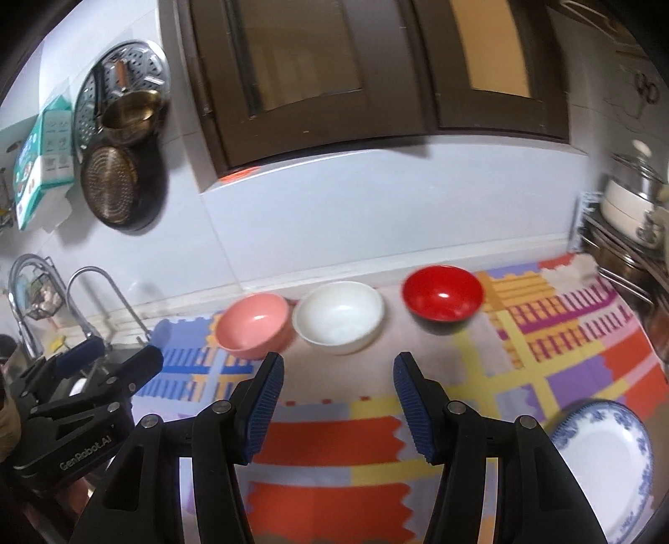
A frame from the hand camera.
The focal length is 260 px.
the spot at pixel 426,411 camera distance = 0.075 m.
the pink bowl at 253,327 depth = 0.433 m.
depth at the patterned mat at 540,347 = 0.287 m.
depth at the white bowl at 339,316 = 0.421 m.
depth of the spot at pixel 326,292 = 0.417 m.
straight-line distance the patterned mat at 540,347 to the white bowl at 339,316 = 0.328 m.
